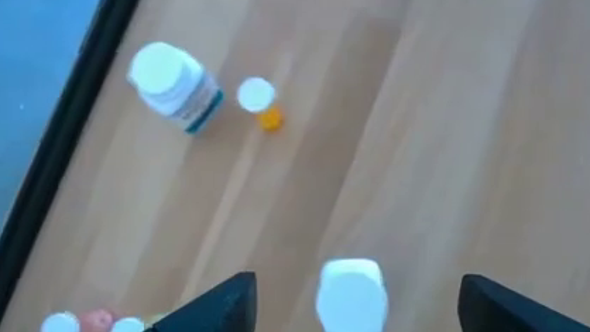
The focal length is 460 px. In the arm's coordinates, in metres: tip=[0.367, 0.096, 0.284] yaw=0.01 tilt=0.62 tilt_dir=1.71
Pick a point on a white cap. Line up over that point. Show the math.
White cap: pixel (352, 298)
Where the gripper would land: (362, 327)
Error right in the image ≈ -0.006 m
Error up in the image ≈ 0.015 m
Image right, in the arm's axes = (cos(yaw), sin(yaw)) = (cos(0.01), sin(0.01)) = (1.000, 0.010)
Image up, in the arm's axes = (-sin(yaw), cos(yaw)) = (-0.010, 1.000)
Move = error right · image right + error up · image up = -0.006 · (1.000, 0.010) + 0.015 · (-0.010, 1.000) = (-0.006, 0.015) m
New position = tip + move = (0.367, 0.096) + (-0.006, 0.015) = (0.361, 0.111) m
Distance to move = √((-0.006)² + 0.015²) = 0.016 m
Lined up already (within 0.02 m)? 0.016 < 0.02, so yes
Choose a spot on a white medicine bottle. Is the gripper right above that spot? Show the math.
White medicine bottle: pixel (177, 86)
Where the gripper would land: (362, 327)
Error right in the image ≈ -0.131 m
Error up in the image ≈ 0.173 m
Image right, in the arm's axes = (cos(yaw), sin(yaw)) = (cos(0.01), sin(0.01)) = (1.000, 0.010)
Image up, in the arm's axes = (-sin(yaw), cos(yaw)) = (-0.010, 1.000)
Move = error right · image right + error up · image up = -0.131 · (1.000, 0.010) + 0.173 · (-0.010, 1.000) = (-0.133, 0.172) m
New position = tip + move = (0.367, 0.096) + (-0.133, 0.172) = (0.234, 0.268) m
Distance to move = √((-0.133)² + 0.172²) = 0.217 m
Lined up (within 0.02 m)? 0.217 ≥ 0.02, so no
